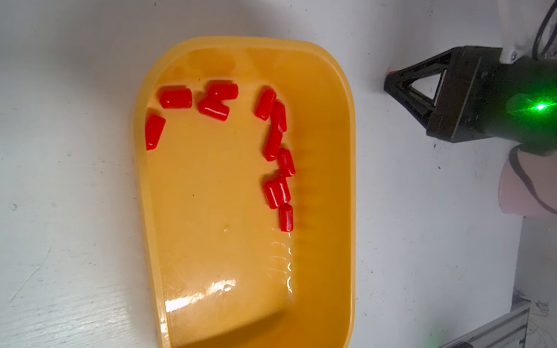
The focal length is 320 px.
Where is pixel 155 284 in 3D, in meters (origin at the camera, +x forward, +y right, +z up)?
(0.170, -0.071, -0.060)

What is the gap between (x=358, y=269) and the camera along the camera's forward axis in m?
0.379

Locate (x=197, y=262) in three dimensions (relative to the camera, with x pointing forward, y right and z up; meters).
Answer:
(0.250, -0.067, -0.068)

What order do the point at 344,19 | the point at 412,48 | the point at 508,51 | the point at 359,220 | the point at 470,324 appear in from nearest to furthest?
the point at 508,51, the point at 344,19, the point at 359,220, the point at 412,48, the point at 470,324

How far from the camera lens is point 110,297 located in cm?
20.9

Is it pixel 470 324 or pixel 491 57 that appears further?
pixel 470 324

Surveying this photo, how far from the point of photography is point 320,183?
0.288m

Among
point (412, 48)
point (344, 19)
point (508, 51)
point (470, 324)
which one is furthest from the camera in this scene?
point (470, 324)

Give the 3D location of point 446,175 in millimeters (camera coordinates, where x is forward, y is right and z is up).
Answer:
(469, 211, -6)

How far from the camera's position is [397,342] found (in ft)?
1.431

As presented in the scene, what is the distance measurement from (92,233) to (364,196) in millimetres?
279

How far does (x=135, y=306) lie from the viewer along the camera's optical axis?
0.221 meters

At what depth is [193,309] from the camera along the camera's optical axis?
249 mm

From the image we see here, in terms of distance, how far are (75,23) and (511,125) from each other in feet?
1.053

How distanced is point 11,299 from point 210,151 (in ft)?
0.552

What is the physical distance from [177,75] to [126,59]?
0.035 m

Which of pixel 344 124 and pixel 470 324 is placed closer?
pixel 344 124

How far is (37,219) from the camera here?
0.180 meters

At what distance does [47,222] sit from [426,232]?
431 millimetres

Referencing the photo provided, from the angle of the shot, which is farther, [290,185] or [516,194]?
[516,194]

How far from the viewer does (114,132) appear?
0.209 meters

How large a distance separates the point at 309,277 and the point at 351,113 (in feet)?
0.457

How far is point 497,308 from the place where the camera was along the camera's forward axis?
0.607 m
